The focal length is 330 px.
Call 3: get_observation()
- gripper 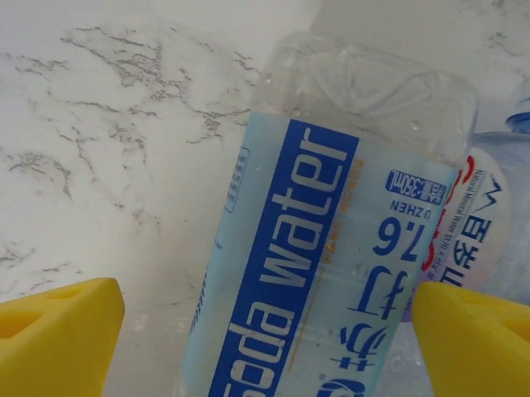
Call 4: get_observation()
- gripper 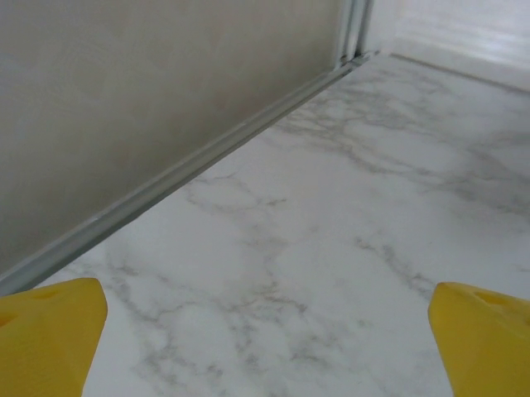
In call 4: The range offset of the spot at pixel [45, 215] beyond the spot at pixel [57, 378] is 19.2 cm.
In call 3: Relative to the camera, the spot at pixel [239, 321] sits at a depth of 7.9 cm.
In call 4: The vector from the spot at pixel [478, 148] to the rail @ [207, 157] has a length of 26.3 cm.
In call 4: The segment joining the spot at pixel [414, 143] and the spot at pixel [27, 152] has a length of 33.4 cm.
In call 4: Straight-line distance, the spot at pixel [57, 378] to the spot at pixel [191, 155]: 30.8 cm.
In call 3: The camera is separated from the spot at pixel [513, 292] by 8.9 cm.
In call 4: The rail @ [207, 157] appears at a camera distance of 31.4 cm.
